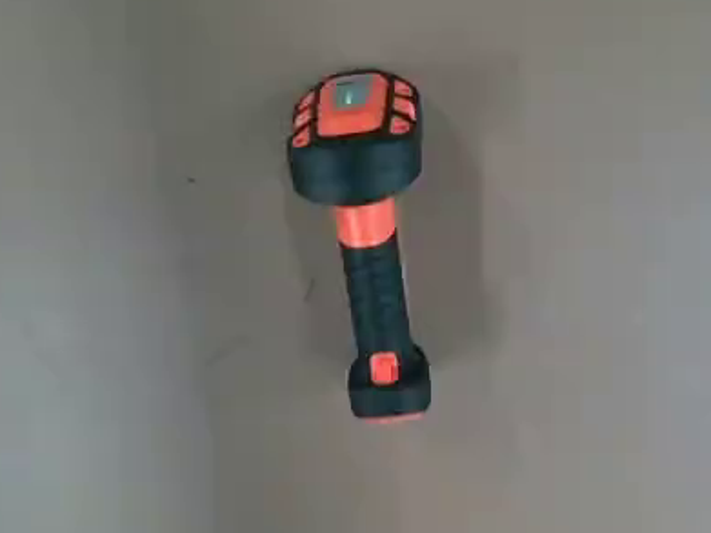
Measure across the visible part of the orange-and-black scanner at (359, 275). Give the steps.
Real size ≈ 19.4 cm
Endpoints: (352, 72), (364, 417)
Size in the image = √((364 - 352)² + (417 - 72)²) = 345 px
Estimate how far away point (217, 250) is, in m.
0.442
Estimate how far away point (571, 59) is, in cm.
40.6
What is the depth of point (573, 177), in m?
0.424
